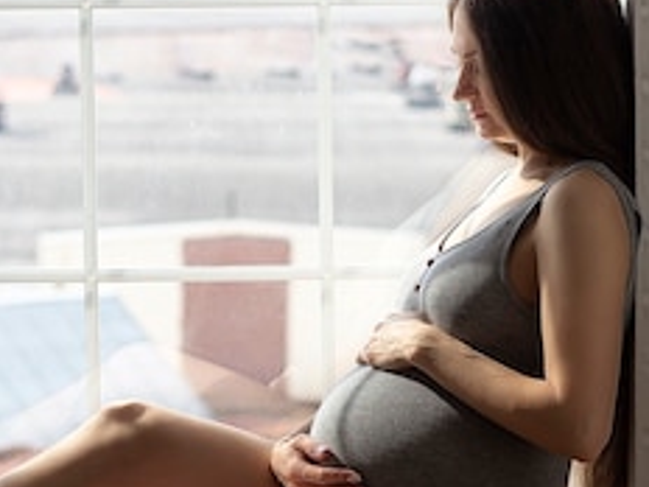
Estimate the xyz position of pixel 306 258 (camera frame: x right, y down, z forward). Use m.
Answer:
(-0.03, 0.02, 4.27)

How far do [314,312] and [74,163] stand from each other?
45 centimetres

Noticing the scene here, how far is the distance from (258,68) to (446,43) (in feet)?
0.98

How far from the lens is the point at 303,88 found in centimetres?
427

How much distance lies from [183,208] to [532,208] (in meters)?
0.71

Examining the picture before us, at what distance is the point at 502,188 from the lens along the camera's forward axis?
3.94 metres

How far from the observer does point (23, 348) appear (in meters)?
4.29

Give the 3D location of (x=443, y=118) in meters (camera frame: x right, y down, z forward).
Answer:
(0.19, -0.20, 4.30)

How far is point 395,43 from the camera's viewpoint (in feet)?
14.0

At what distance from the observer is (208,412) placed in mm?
4304

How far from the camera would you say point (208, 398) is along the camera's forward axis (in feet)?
14.1

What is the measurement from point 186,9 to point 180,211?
1.03 ft

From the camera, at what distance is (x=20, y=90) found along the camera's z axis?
4266mm

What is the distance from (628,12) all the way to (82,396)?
1.07m

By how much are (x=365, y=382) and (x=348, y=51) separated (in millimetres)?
655

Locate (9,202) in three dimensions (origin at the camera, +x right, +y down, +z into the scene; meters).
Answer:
(-0.50, -0.06, 4.28)

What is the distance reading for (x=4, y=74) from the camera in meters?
4.26

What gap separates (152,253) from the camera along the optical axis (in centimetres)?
427
